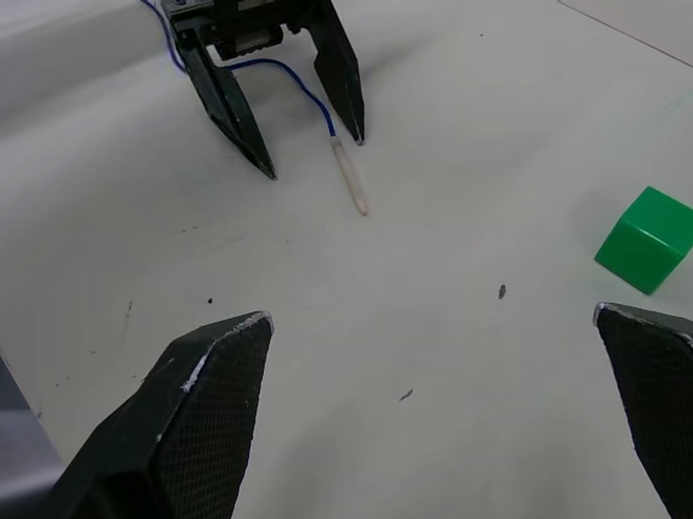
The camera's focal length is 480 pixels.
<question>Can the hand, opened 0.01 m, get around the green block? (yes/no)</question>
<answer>no</answer>
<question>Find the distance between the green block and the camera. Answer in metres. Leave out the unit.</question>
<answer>0.19</answer>
